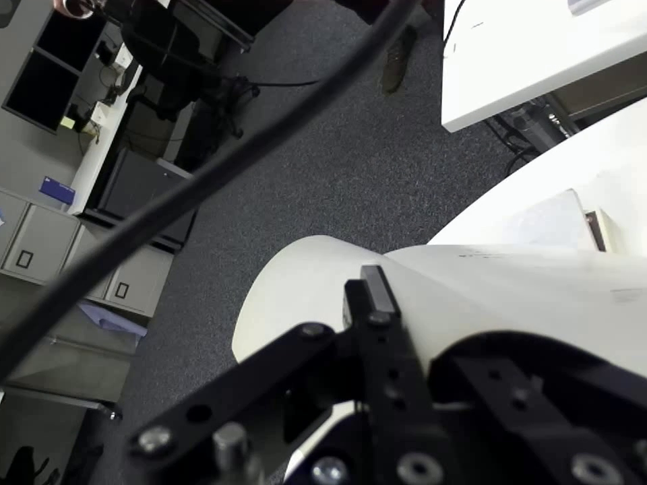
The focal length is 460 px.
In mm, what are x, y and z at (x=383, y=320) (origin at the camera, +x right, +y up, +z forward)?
(15, -20, 121)

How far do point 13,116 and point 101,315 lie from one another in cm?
146.8

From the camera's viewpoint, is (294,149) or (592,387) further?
(294,149)

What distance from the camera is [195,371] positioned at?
7.932 ft

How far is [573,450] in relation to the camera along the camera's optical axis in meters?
0.08

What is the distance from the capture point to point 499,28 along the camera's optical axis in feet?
2.09

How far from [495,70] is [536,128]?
102 millimetres

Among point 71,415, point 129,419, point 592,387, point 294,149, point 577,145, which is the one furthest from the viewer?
point 71,415

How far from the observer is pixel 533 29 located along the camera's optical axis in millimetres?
595

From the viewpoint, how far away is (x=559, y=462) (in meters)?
0.07

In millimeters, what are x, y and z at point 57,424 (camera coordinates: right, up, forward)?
(-1833, -1254, 3058)

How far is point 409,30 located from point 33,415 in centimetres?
324.1

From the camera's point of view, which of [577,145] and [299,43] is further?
[299,43]

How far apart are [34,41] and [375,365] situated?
152.20 inches

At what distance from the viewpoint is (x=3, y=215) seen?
2.58 meters

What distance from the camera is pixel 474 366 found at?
0.10m

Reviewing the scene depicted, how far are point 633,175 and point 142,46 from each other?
2.76 meters

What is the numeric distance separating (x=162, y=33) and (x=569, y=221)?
109.21 inches

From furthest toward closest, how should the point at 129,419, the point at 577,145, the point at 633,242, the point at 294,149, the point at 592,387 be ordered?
1. the point at 129,419
2. the point at 294,149
3. the point at 577,145
4. the point at 633,242
5. the point at 592,387

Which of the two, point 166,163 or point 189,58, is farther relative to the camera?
point 166,163

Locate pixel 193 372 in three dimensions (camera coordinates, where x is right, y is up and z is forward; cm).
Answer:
(-70.3, -70.2, 243.7)

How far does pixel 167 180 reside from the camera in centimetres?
311.7

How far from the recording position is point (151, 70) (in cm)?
275.3
